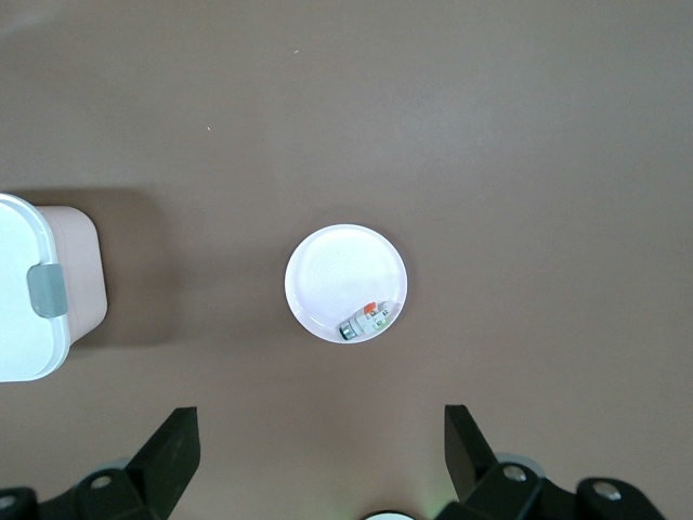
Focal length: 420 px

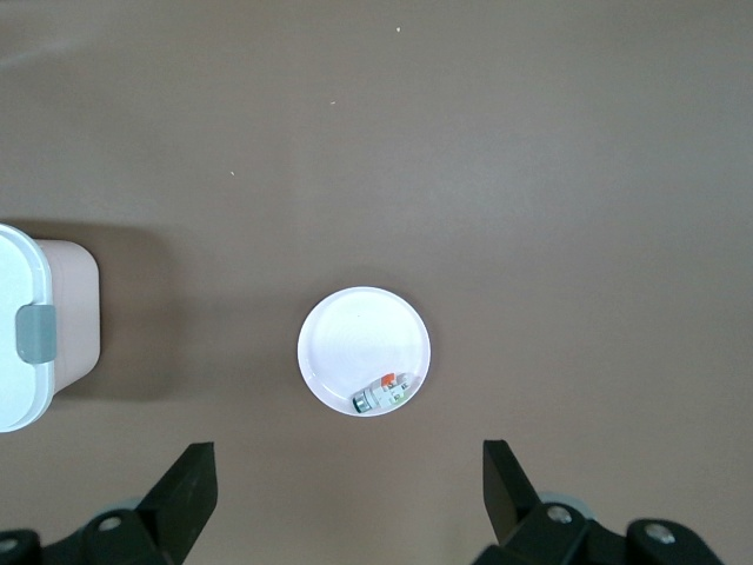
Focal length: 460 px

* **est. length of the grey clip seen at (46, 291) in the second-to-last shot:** 0.065 m.
